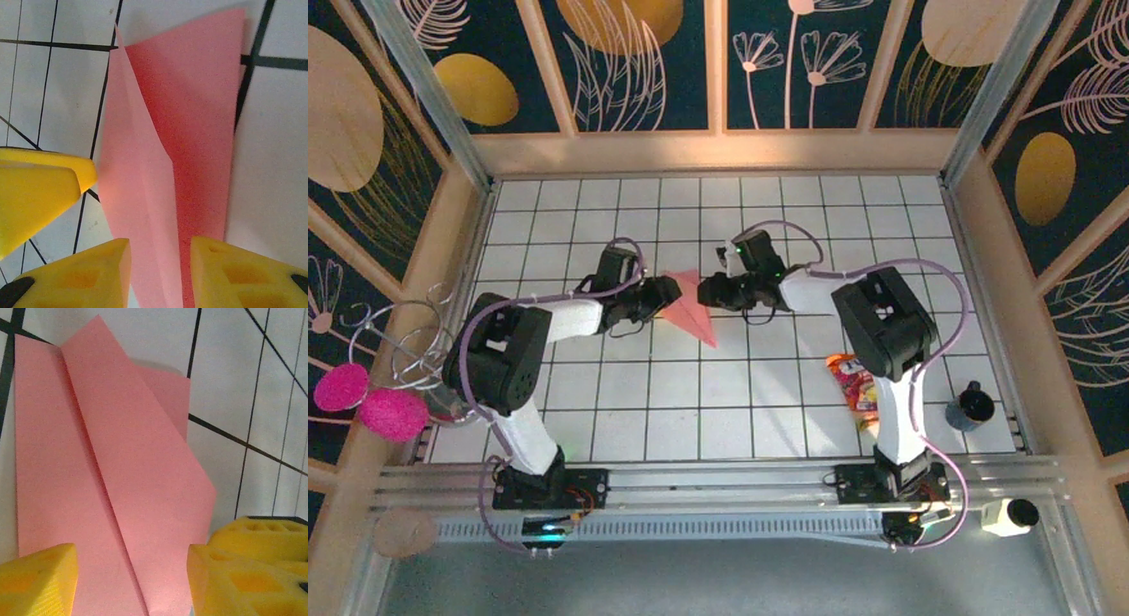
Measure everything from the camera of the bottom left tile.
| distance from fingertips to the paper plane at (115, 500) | 3 cm |
